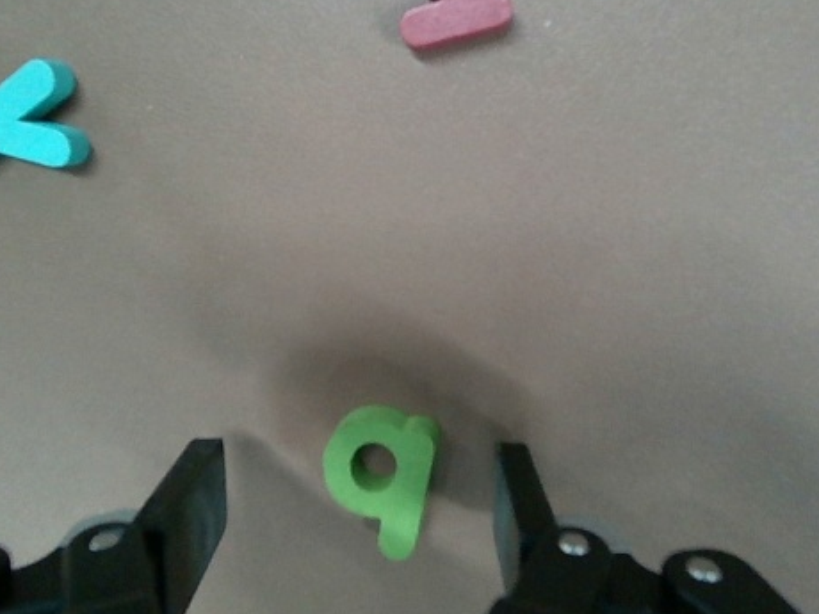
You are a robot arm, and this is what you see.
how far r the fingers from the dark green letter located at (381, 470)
0.6 centimeters
